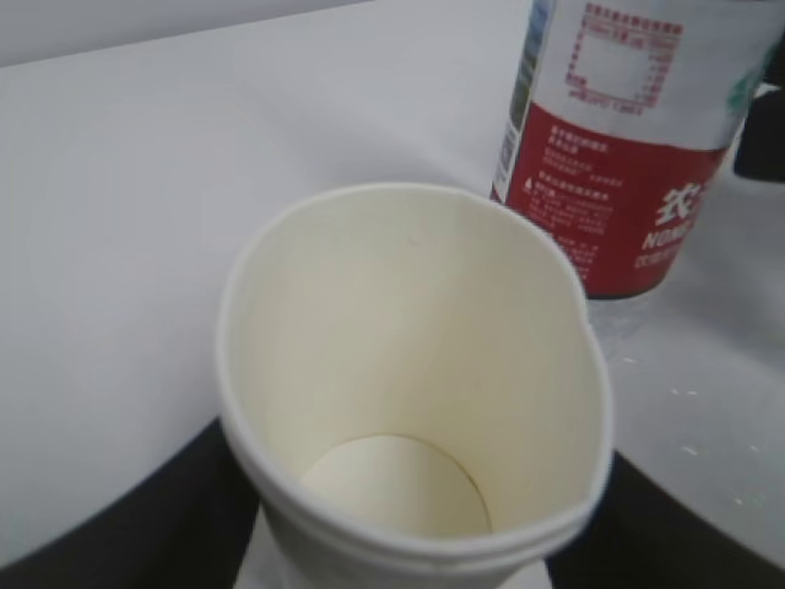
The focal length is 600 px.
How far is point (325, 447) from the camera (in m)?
0.16
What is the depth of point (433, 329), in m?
0.14
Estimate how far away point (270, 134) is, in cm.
30.8
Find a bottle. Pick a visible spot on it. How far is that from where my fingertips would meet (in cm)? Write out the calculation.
Where the fingertips would meet: at (403, 433), depth ≈ 12.0 cm
Bottle: at (626, 184), depth ≈ 15.2 cm
Forward = object depth − fingertip depth = 15.2 − 12.0 = 3.2 cm
Right of the fingertips ≈ 5.6 cm
Down from the fingertips ≈ -5.4 cm
Total distance = √(forward² + right² + down²) = √(3.2² + 5.6² + (-5.4)²) = 8.4 cm
